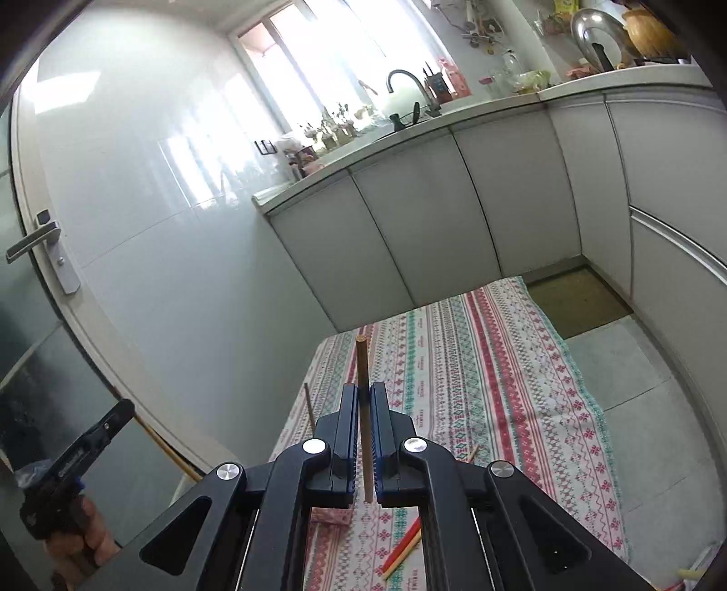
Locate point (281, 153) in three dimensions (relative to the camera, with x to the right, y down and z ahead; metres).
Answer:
(-0.472, -0.937, 1.334)

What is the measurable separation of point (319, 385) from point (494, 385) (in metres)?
0.418

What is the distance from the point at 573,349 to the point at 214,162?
1.454 meters

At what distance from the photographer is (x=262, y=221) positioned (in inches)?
41.92

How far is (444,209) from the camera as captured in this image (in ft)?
3.166

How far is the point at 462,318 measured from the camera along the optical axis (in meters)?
0.631

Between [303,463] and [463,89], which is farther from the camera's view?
[463,89]

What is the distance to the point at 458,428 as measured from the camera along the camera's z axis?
40.4 centimetres

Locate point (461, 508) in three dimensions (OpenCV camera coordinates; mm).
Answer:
(23, 44, 52)

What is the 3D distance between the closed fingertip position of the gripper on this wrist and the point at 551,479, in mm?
327

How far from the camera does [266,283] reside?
99.6 centimetres

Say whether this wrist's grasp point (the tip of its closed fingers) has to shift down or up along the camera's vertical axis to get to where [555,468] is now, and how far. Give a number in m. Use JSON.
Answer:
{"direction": "down", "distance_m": 0.162}

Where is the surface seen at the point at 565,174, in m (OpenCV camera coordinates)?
(0.776, -0.559, 0.770)

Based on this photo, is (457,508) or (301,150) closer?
(457,508)

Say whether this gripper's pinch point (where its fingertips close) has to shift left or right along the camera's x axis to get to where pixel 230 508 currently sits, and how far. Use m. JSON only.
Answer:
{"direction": "left", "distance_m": 0.034}

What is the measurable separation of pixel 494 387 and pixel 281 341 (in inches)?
30.08

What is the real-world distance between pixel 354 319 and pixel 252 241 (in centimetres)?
59.5

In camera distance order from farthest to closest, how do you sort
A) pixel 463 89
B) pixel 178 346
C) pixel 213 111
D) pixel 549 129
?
1. pixel 463 89
2. pixel 213 111
3. pixel 549 129
4. pixel 178 346

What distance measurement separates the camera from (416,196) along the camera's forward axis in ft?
3.141

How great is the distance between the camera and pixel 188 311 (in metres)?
0.655

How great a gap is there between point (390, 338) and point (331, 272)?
591 mm

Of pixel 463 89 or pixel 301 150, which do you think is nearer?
pixel 463 89

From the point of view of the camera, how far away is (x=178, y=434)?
413mm

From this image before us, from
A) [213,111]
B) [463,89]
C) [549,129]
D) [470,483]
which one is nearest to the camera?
[470,483]

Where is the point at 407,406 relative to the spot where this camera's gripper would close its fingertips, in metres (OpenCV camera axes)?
(0.079, 0.127, 0.378)

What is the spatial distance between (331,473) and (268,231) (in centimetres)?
115.8

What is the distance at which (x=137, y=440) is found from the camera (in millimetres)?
342
